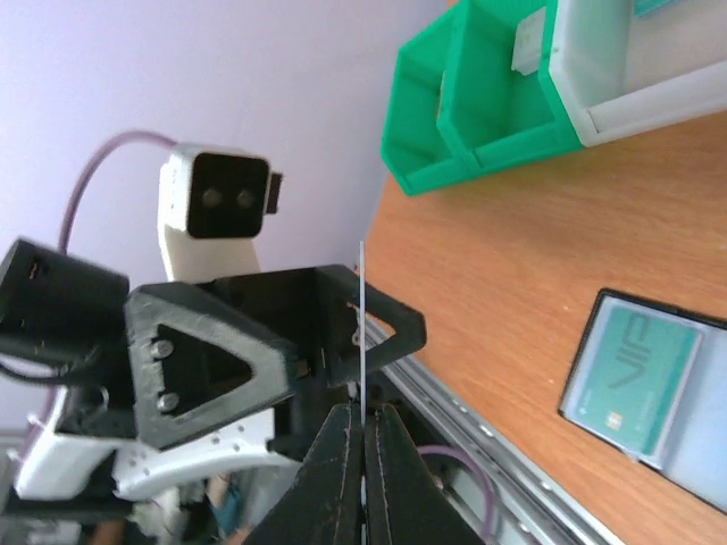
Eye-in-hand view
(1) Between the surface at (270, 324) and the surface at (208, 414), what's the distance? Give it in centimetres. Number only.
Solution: 6.8
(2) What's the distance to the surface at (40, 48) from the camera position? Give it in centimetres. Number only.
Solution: 50.9
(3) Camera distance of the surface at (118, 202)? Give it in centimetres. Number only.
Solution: 59.4
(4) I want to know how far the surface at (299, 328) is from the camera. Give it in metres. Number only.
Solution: 0.241
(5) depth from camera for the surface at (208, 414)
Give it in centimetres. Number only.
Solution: 16.3
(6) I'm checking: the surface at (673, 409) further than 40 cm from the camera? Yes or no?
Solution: no
